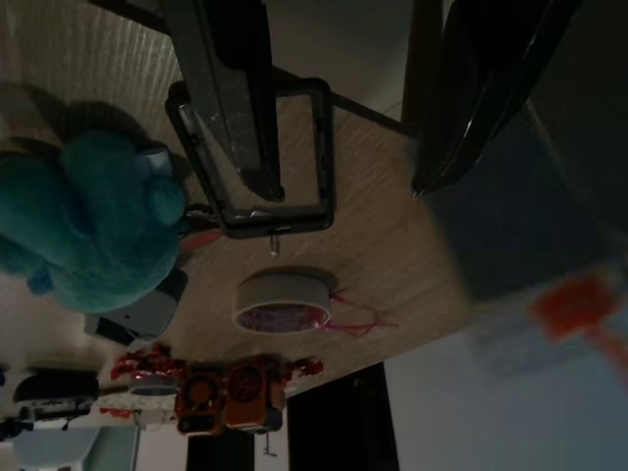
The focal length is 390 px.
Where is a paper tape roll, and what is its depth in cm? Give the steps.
Pixel: (282, 299)
Edges: (236, 304), (329, 304)
Size in pixels = 329 − 236 = 93 px
Physical size ≈ 8.3 cm
Depth = focal length × physical size / size in pixels = 390 × 8.3 / 93 = 34.8 cm
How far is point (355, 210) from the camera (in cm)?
26.0
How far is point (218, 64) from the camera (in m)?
0.064
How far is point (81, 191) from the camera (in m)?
0.173
